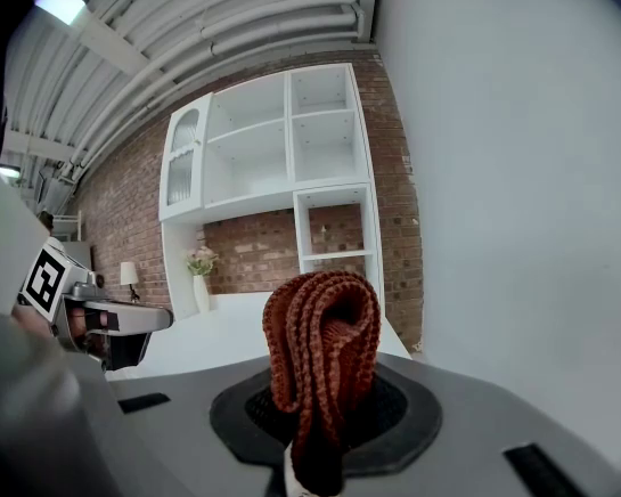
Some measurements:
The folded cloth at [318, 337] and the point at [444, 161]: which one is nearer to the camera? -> the folded cloth at [318, 337]
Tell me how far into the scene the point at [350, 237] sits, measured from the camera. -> 35.6 inches
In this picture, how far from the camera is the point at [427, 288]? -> 31.0 inches
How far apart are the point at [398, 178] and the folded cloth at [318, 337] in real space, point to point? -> 40.8 inches
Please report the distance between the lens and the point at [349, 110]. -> 23.7 inches
